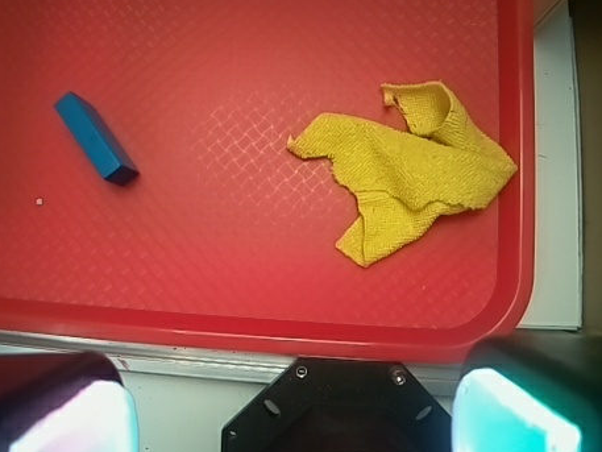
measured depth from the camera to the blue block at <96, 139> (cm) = 25.6
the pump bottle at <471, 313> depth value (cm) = not in this picture
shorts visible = no
